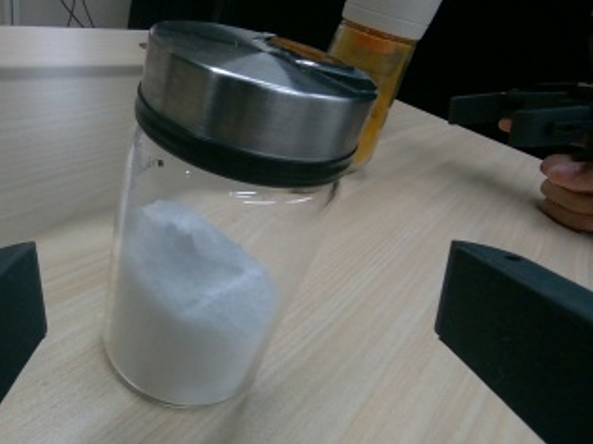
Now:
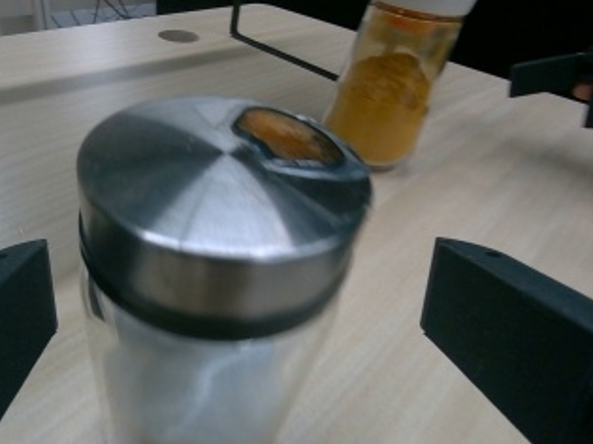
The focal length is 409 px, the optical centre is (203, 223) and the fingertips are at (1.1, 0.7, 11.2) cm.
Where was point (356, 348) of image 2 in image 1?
[328, 303]
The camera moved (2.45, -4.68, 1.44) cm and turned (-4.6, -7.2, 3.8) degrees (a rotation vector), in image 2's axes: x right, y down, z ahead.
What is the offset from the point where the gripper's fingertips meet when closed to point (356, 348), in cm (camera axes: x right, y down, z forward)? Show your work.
In image 1: (328, 303)
Lens distortion: small
Without the rotation = (328, 303) rotated by (4.6, 7.2, -3.8) degrees = (389, 262)
Disparity in y = 262 - 348 = -86 px
Pixels from centre = 262 - 223 = 39 px
Depth = (focal length * move down - pixels from centre * move ahead) / disparity = (409 * (-4.68) - 39 * 1.44) / (-86) = (-1914.12 - 56.16) / (-86) = -1970.28 / (-86) = 22.9 cm
Right of the camera: about 8.7 cm
Down from the camera: about 7.1 cm
From the fingertips = (right, down, depth) - fingertips = (8.7, 7.1, 22.9) - (1.1, 0.7, 11.2) = (7.6, 6.4, 11.7) cm
Between the fingers? no
